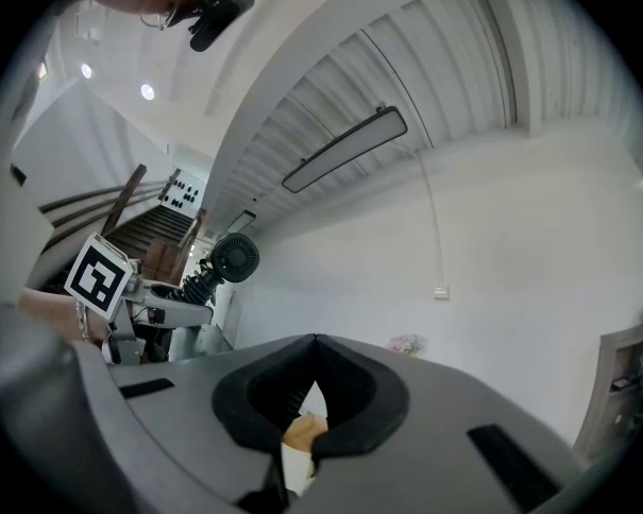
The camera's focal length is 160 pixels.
Checking: how far is the spot at pixel [290, 144] from my camera right now? Reply in plain English. Estimated at 1.41 m.
Now determine: the spot at pixel [248, 192] or the spot at pixel [284, 321], which is farther from the camera? Reply in plain English. The farther one is the spot at pixel [248, 192].
Is the camera more than 0.7 m away from the spot at pixel [287, 331]? True or false? True
Of the spot at pixel [323, 161] and the spot at pixel [327, 267], which is a longer way from the camera? Reply in plain English. The spot at pixel [327, 267] is further away.
Next, the distance between the spot at pixel [284, 321] and the spot at pixel [248, 192]. Reply in plain English. I'd say 1.92 m.
How far does the camera sit from the spot at pixel [389, 187]? Reply in plain English. The spot at pixel [389, 187] sits about 1.37 m away.
